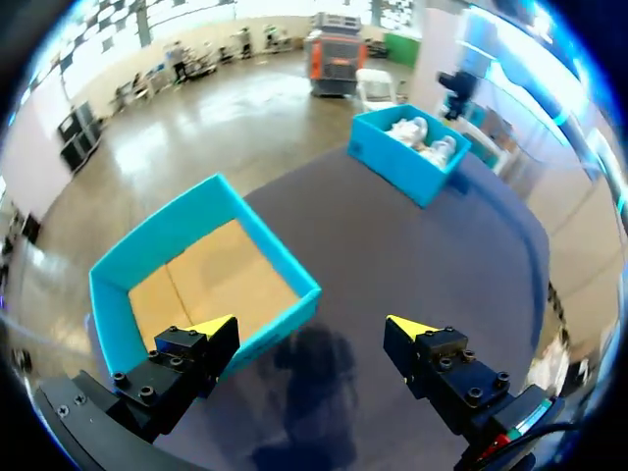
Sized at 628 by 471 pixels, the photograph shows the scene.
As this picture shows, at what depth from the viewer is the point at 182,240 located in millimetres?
398

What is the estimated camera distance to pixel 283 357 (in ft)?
1.08

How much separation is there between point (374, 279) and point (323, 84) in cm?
329.0

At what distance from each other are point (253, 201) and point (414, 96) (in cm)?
270.2

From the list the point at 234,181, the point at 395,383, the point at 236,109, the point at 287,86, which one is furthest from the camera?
the point at 287,86

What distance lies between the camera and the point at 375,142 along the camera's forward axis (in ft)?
1.69

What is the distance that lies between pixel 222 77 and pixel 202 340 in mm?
6112

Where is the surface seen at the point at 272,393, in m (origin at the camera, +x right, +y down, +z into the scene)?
(-0.071, 0.273, 0.290)

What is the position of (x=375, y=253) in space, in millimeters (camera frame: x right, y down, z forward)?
(140, 29, 445)

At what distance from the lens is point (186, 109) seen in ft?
8.75

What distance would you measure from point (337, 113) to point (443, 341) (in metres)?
3.01

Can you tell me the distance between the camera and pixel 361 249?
1.475 feet

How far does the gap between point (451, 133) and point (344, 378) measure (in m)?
0.85

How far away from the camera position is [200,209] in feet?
1.26

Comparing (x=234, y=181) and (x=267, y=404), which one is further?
(x=234, y=181)

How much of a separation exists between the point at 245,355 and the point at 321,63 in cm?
330.2

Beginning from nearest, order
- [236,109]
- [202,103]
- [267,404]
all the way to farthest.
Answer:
[267,404] → [236,109] → [202,103]

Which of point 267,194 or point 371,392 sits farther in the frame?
point 267,194

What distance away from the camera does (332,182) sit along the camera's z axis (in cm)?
55.6

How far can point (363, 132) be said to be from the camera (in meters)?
0.53

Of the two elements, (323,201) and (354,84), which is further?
(354,84)

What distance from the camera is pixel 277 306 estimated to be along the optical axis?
37.4 centimetres

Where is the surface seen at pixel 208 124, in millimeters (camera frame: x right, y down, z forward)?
(-1434, -1612, 2284)
